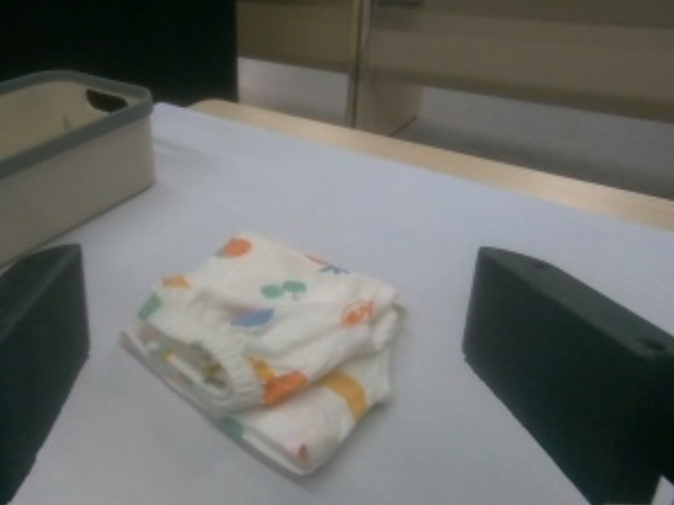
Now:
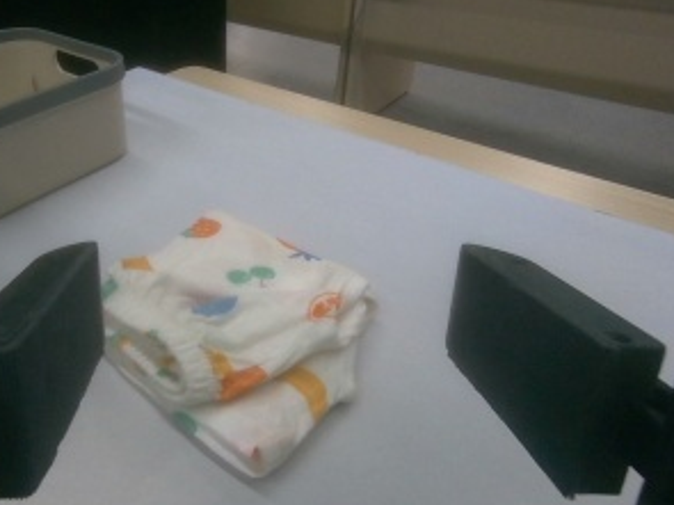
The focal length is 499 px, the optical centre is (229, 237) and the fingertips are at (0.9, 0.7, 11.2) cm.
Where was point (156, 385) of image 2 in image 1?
[202, 392]
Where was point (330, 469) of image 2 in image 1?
[373, 466]
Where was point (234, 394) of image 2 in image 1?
[277, 398]
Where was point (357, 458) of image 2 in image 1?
[398, 455]
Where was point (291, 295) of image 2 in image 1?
[324, 306]
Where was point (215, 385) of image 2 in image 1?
[259, 389]
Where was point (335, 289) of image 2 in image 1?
[366, 298]
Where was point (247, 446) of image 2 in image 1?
[294, 446]
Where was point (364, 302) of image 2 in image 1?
[394, 310]
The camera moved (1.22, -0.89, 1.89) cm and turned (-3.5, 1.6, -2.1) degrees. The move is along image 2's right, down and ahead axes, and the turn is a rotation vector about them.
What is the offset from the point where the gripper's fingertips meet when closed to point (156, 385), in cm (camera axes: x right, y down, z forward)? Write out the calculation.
Match in image 1: (202, 392)
Lens distortion: small
Corrected for the turn = (202, 392) rotated by (3.5, -1.6, 2.1) degrees = (184, 358)
Shift in x = 184 − 156 = 28 px
Pixels from centre = 184 − 229 = -45 px
Depth = (focal length × move right − pixels from centre × move ahead) ÷ shift = (499 × 1.22 − (-45) × 1.89) ÷ 28 = (608.78 − (-85.05)) ÷ 28 = 693.83 ÷ 28 = 24.8 cm
Right of the camera = (x − centre x) × depth ÷ focal length = (156 − 229) × 24.8 ÷ 499 = -3.6 cm
Down from the camera = (y − centre y) × depth ÷ focal length = (385 − 237) × 24.8 ÷ 499 = 7.4 cm
Offset = (right, down, depth) − fingertips = (-3.6, 7.4, 24.8) − (0.9, 0.7, 11.2) = (-4.5, 6.7, 13.6) cm
Between the fingers? no
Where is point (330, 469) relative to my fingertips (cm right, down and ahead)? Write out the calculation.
Match in image 1: (373, 466)
Lens distortion: small
Corrected for the turn = (373, 466) rotated by (3.5, -1.6, 2.1) degrees = (347, 433)
Shift in y = 433 − 469 = -36 px
Pixels from centre = 433 − 237 = 196 px
Depth = (focal length × move down − pixels from centre × move ahead) ÷ shift = (499 × (-0.89) − 196 × 1.89) ÷ (-36) = (-444.11 − 370.44) ÷ (-36) = -814.55 ÷ (-36) = 22.6 cm
Right of the camera = (x − centre x) × depth ÷ focal length = (330 − 229) × 22.6 ÷ 499 = 4.6 cm
Down from the camera = (y − centre y) × depth ÷ focal length = (469 − 237) × 22.6 ÷ 499 = 10.5 cm
Offset = (right, down, depth) − fingertips = (4.6, 10.5, 22.6) − (0.9, 0.7, 11.2) = (3.7, 9.8, 11.4) cm
Between the fingers? no
